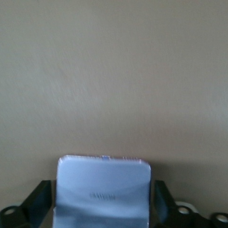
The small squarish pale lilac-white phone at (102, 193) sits 1 inch from the gripper's fingertips.
